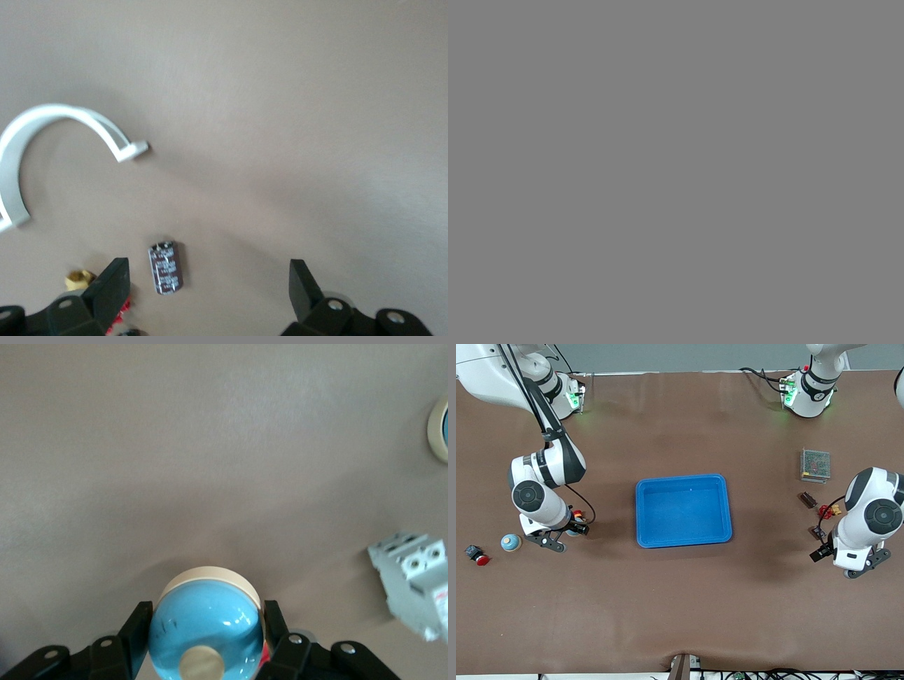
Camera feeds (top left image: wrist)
From end to end, how long is the capacitor at column 165, row 268? around 0.053m
How wide is the capacitor at column 165, row 268, so I know how far to open the claw? around 0.030m
